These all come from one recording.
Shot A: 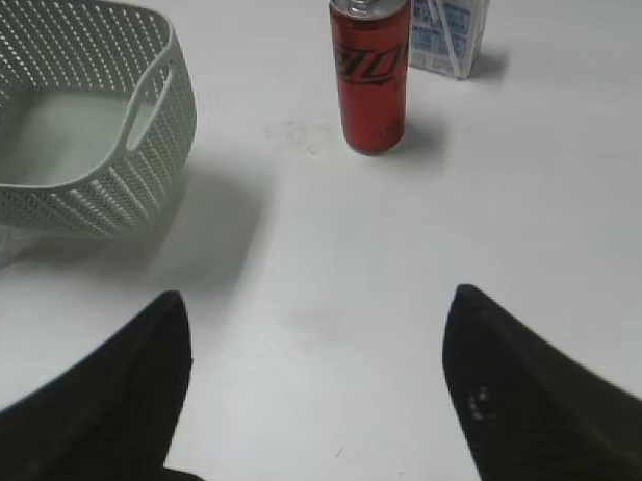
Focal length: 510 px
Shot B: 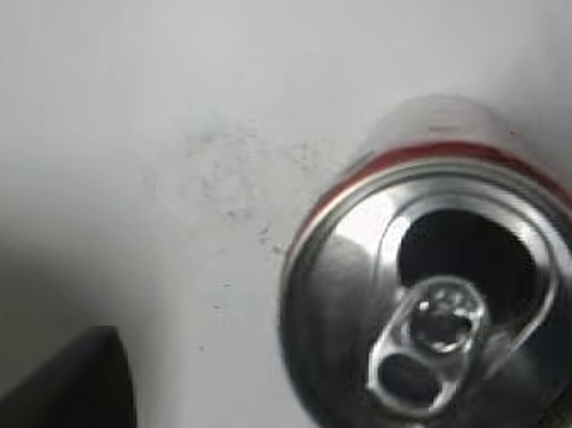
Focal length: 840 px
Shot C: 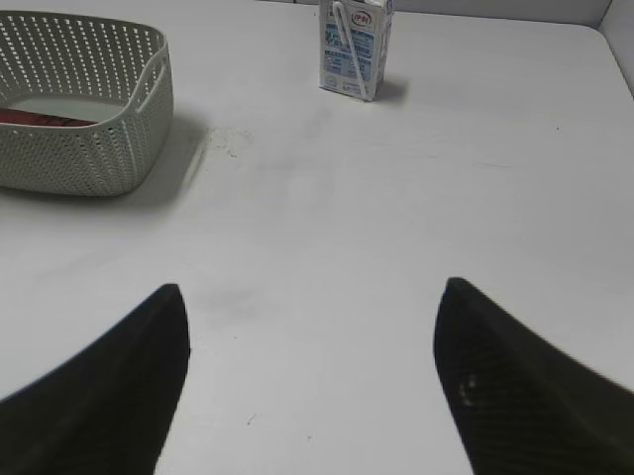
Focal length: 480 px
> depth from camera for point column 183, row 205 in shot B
Estimated at 28.7 cm.
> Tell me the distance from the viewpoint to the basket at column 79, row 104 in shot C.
Approximately 50.5 cm.
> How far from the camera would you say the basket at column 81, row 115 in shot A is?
43.2 cm.
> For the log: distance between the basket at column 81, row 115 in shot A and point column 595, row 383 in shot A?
Roughly 44.7 cm.
